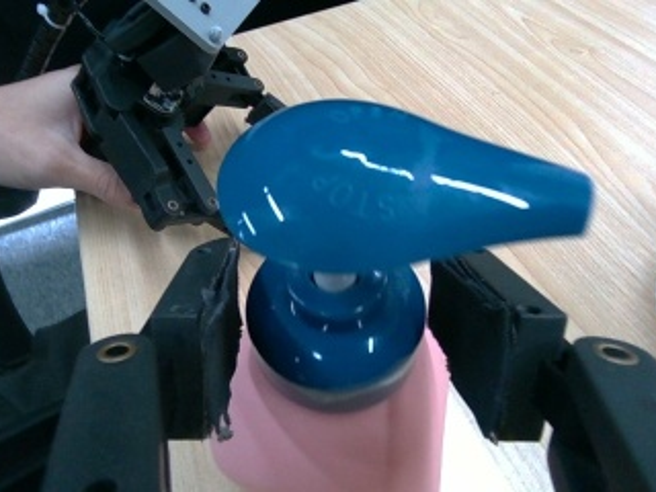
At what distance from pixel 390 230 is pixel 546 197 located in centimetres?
2.1

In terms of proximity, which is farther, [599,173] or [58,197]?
[58,197]

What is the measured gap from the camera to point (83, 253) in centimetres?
26.3

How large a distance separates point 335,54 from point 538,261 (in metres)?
0.242

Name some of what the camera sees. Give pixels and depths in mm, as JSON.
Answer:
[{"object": "blue pump", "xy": [396, 189], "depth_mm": 60}]

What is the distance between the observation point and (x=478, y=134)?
314 mm

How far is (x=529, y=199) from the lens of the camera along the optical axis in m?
0.061

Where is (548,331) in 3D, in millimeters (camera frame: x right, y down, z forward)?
(35, 13, 72)

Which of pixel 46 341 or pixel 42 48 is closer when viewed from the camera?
pixel 42 48

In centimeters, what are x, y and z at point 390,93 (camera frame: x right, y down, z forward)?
(4.7, -11.7, 34.5)

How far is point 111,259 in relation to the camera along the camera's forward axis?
26.0 cm

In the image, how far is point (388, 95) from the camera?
34.4 centimetres

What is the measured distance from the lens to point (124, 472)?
45 mm

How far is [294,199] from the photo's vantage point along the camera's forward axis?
60mm

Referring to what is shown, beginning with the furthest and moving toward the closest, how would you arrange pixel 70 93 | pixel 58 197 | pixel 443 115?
pixel 58 197 → pixel 443 115 → pixel 70 93

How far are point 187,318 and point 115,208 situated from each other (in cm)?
24.6

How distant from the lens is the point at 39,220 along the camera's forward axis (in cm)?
115.4

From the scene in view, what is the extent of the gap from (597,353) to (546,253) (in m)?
0.202
